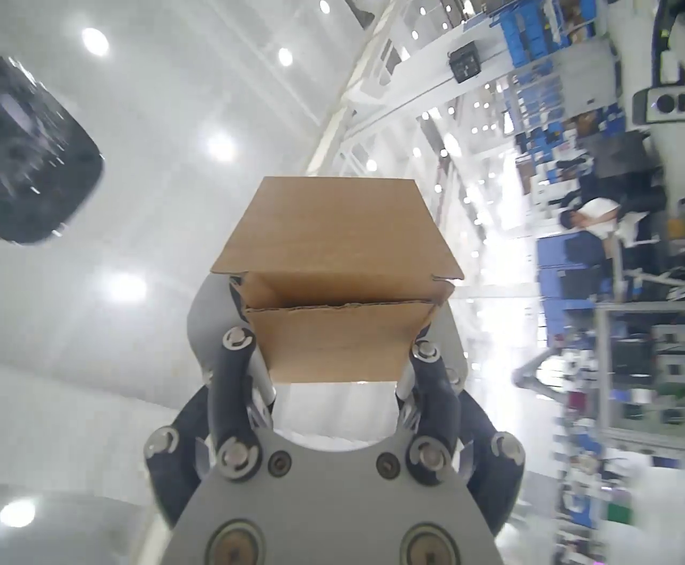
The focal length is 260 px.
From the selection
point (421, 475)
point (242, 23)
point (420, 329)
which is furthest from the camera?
point (242, 23)

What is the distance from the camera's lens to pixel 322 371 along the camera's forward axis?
12.6cm

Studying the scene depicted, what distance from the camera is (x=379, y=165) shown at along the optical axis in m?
7.16

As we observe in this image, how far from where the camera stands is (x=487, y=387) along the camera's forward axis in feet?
22.25

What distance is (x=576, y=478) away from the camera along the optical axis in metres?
5.02

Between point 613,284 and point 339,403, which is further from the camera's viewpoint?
point 339,403

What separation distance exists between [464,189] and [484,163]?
805 millimetres

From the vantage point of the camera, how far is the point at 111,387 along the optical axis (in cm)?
419.2

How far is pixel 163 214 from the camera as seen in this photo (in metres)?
4.63

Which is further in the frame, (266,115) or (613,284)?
(266,115)

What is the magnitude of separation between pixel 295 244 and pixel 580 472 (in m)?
8.32

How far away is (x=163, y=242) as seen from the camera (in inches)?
183.86

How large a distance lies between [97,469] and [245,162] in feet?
20.16

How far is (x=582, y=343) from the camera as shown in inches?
104.57

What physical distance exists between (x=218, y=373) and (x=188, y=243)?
5691 mm

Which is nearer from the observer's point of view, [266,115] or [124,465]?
[124,465]

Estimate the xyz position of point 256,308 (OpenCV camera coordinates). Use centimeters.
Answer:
(-2.8, 0.8, 9.3)

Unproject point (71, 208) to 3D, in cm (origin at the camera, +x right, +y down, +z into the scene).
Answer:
(-29.7, -8.7, 26.8)

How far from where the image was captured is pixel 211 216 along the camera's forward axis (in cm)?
516.0

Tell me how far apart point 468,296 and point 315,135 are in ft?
19.51

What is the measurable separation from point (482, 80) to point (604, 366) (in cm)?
616.0

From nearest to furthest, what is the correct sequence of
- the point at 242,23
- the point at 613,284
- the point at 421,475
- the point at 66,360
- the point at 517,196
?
1. the point at 421,475
2. the point at 613,284
3. the point at 66,360
4. the point at 242,23
5. the point at 517,196

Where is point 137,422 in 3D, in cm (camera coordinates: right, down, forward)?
(-344.9, 239.4, 427.0)
